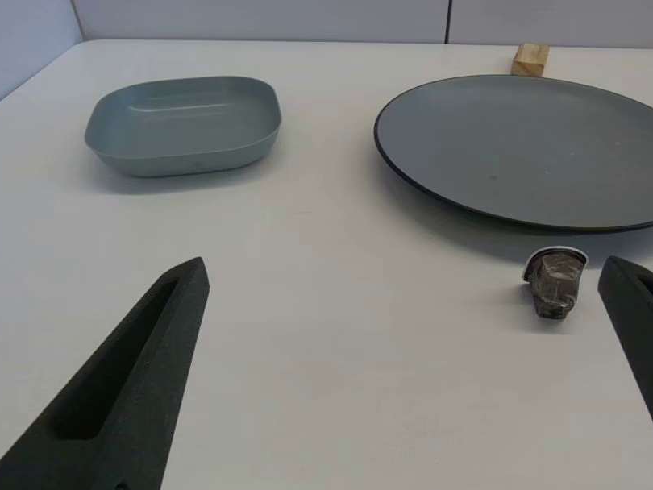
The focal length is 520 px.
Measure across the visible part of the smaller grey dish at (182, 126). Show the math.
Physical size ≈ 13.6 cm
Edges: (85, 135), (281, 117)
Size in pixels = √((281 - 85)² + (135 - 117)²) = 197 px
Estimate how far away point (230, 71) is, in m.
0.501
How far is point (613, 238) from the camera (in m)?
0.309
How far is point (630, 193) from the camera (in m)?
0.329
